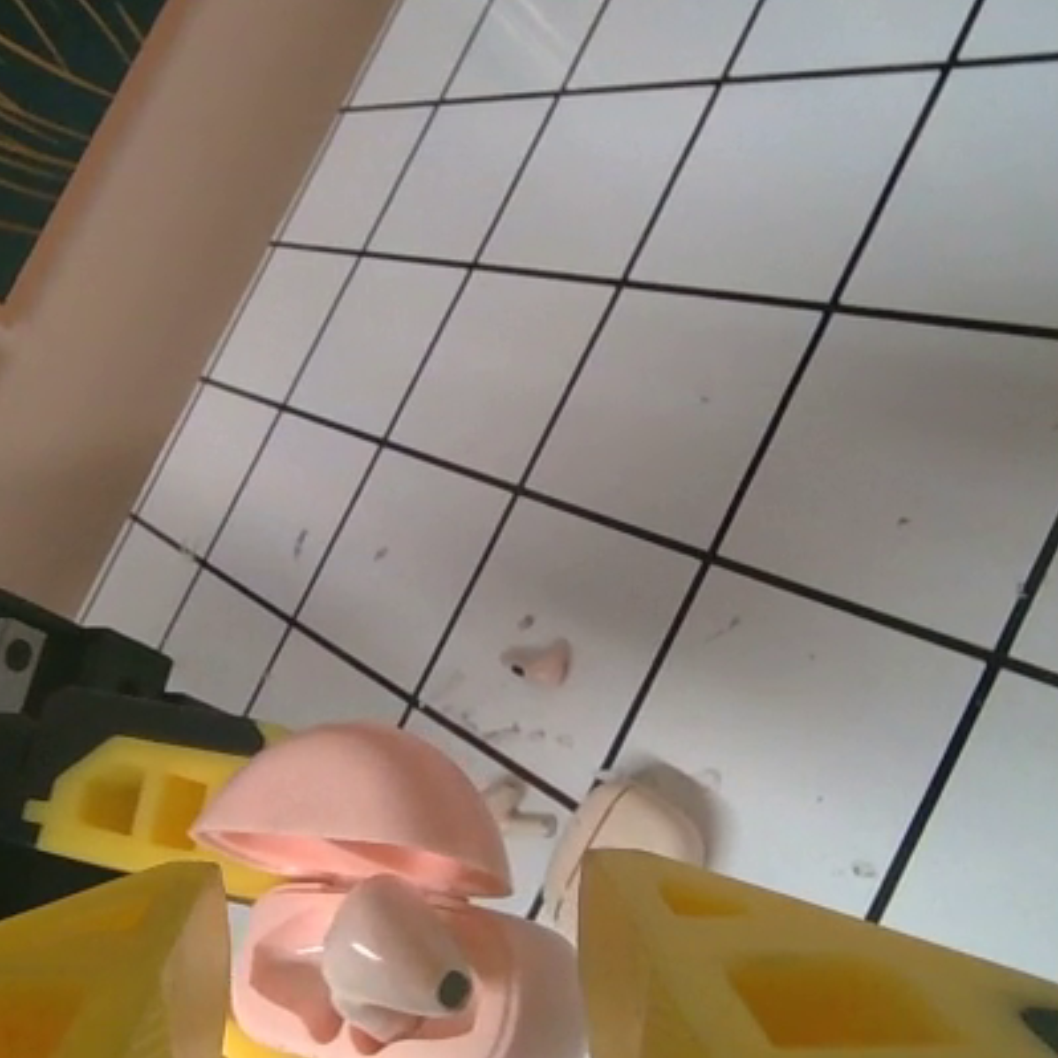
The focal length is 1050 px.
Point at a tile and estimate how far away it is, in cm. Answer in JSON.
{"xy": [926, 452], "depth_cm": 32.9}
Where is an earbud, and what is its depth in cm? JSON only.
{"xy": [396, 974], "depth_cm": 10.9}
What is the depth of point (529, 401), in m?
0.465
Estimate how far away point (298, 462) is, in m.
0.572
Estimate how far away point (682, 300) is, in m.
0.423
